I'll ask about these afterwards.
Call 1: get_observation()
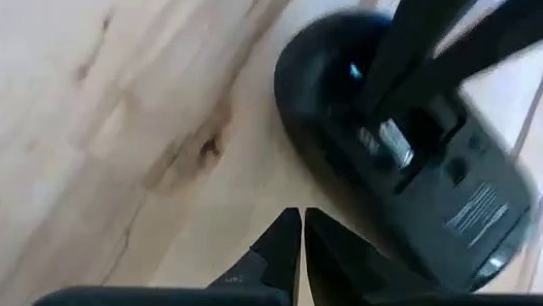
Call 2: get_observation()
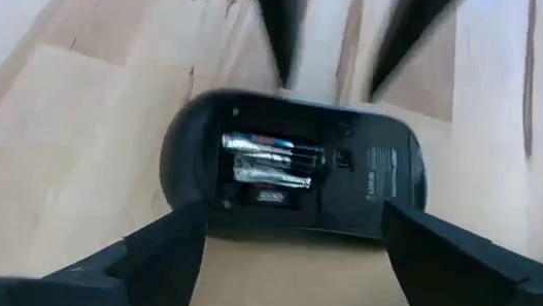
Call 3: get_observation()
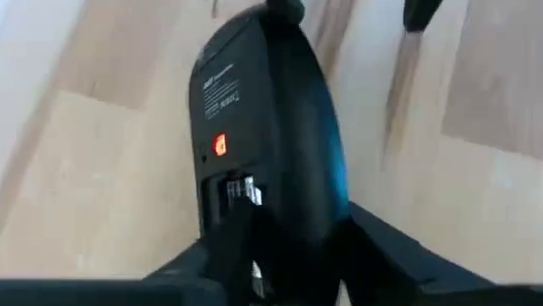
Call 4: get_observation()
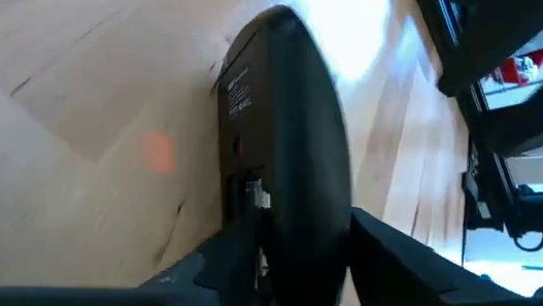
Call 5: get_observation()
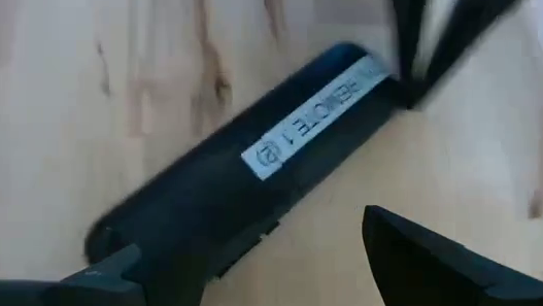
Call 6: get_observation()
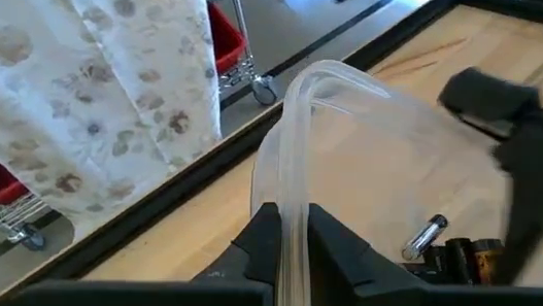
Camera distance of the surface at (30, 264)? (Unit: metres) I'd estimate 1.274m.
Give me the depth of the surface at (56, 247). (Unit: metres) The surface at (56, 247) sits about 1.294m away.
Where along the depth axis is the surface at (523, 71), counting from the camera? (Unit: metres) Depth: 0.370m.
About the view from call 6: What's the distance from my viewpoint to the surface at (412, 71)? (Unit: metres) Roughly 0.398m from the viewpoint.
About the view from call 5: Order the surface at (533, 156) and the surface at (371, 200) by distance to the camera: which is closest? The nearer one is the surface at (371, 200).
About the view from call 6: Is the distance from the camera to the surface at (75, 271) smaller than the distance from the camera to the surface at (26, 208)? yes
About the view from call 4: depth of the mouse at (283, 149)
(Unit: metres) Close to 0.082m.
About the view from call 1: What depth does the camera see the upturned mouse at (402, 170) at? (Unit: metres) Looks like 0.111m.
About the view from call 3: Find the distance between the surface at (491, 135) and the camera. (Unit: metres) It's about 0.136m away.
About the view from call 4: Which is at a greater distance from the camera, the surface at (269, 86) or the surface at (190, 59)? I'd go with the surface at (190, 59).
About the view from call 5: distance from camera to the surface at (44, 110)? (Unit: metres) 0.120m, roughly.
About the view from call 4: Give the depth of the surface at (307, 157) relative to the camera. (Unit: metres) Close to 0.080m.
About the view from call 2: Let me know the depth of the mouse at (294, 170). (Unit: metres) 0.126m.
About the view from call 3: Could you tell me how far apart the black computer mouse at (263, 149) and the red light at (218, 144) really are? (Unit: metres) 0.023m
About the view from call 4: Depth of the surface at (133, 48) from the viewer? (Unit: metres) Estimated at 0.103m.
